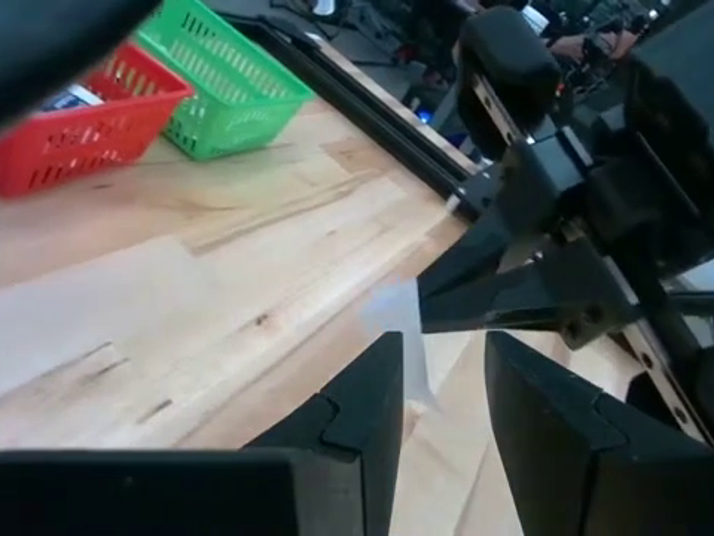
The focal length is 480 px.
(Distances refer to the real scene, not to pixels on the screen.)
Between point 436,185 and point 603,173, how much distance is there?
0.385m

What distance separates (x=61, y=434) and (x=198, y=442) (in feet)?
0.158

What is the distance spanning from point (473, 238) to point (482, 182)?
417mm

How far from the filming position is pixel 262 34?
1.913 ft

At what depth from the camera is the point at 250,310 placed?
10.78 inches

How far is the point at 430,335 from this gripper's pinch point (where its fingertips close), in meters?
0.234

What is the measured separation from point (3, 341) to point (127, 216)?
3.93 inches

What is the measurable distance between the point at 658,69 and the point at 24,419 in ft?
0.761

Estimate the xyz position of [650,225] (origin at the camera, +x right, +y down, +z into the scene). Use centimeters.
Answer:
(9.6, -1.4, 14.9)

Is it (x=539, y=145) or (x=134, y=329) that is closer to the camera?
(x=539, y=145)

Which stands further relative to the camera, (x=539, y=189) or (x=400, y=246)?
(x=400, y=246)

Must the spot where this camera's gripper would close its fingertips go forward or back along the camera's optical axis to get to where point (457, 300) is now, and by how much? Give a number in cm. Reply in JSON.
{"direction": "forward", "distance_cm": 6.2}

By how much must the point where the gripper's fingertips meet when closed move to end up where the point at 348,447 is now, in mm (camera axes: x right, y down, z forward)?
(-22, 2, -49)

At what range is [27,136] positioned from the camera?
220mm

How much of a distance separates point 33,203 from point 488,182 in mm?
462

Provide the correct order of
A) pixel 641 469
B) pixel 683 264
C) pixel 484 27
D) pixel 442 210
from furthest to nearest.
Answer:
1. pixel 442 210
2. pixel 484 27
3. pixel 683 264
4. pixel 641 469

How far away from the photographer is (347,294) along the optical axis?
12.85 inches

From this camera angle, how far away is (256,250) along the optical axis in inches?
12.34

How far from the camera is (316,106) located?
54.4cm

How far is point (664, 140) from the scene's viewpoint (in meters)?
0.135

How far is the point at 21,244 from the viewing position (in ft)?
0.769

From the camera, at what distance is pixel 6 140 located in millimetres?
223

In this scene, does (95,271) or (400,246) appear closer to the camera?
(95,271)

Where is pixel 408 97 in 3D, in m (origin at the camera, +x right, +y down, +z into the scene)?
(0.264, -0.860, 2.427)

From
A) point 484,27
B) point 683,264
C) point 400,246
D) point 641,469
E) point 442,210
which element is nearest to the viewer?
point 641,469

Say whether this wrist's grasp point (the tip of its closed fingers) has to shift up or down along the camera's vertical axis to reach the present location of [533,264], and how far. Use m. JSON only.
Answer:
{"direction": "up", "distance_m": 0.021}

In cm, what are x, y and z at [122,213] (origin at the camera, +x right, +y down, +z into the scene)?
(-12.9, -3.0, 28.0)
